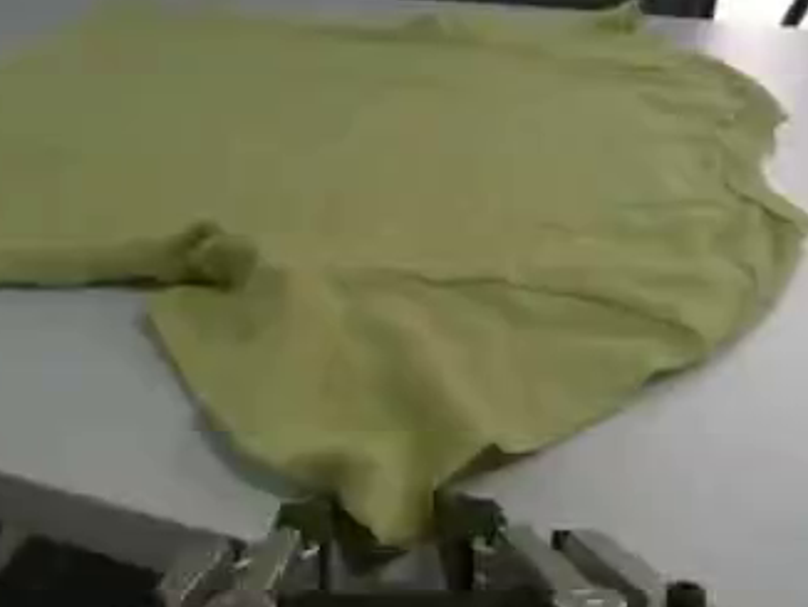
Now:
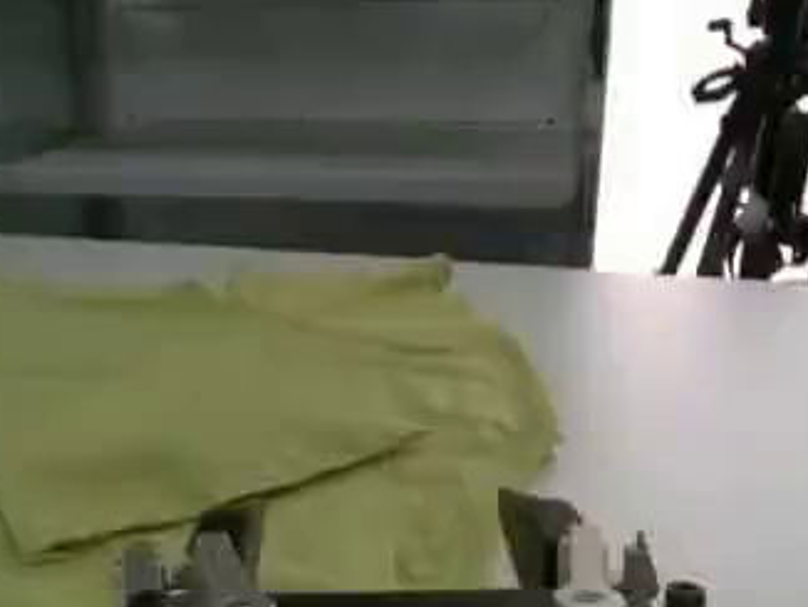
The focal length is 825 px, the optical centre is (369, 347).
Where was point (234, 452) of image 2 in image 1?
[523, 129]
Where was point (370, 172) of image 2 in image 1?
out of view
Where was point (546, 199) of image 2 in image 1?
out of view
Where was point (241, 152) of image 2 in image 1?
out of view
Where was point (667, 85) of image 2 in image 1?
out of view
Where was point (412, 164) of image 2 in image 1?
out of view
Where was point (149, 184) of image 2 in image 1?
out of view
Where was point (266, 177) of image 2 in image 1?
out of view
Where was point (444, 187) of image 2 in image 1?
out of view
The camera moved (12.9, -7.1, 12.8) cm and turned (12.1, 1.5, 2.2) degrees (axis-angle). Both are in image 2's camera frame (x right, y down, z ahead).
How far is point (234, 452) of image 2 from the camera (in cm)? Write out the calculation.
Match in image 1: (523, 129)
Lens distortion: small
Corrected for the turn = (523, 129) rotated by (-12.1, -1.5, -2.2) degrees = (491, 304)
Disparity in x = 491 - 234 = 257 px
Pixels from centre = 491 - 369 = 122 px
Depth = (focal length * move right - pixels from centre * move ahead) / disparity = (825 * 12.9 - 122 * 12.8) / 257 = (10642.5 - 1561.6) / 257 = 9080.9 / 257 = 35.3 cm
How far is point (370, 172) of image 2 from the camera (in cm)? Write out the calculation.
Match in image 1: out of view, so can't triangulate
Depth: about 113.0 cm
